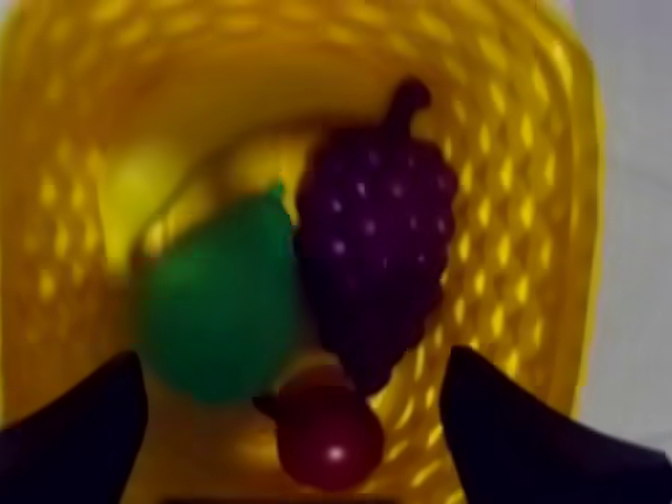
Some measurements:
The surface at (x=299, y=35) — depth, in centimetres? It's about 17.3 centimetres away.
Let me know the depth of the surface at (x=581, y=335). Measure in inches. The camera is 6.3 inches from the surface at (x=581, y=335).
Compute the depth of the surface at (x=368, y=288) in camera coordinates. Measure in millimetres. The depth is 191 millimetres.
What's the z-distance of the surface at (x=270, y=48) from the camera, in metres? It's 0.179 metres away.
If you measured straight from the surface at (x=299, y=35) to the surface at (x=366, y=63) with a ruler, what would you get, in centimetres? Roughly 2.9 centimetres.
